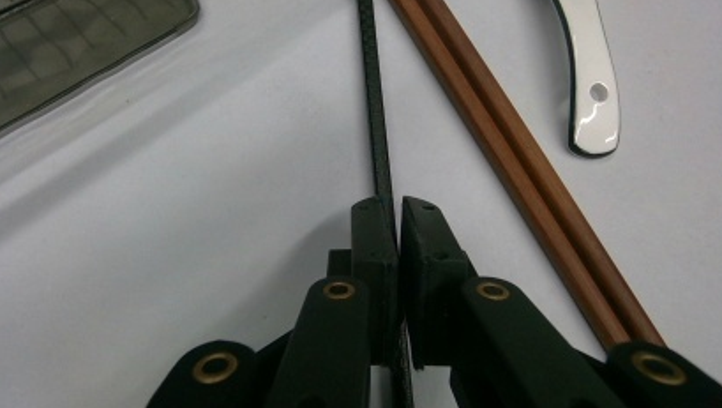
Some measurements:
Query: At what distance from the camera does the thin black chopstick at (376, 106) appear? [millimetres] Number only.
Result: 131
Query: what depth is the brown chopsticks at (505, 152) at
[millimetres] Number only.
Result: 123
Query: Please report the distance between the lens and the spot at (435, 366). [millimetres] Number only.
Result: 78
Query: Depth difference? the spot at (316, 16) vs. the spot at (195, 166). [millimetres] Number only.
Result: 26
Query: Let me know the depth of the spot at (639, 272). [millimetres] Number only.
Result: 118
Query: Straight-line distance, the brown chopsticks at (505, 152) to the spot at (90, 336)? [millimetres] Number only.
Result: 132
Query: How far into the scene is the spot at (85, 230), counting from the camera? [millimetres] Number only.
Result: 112
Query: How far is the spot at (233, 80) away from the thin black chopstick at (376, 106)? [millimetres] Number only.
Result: 51
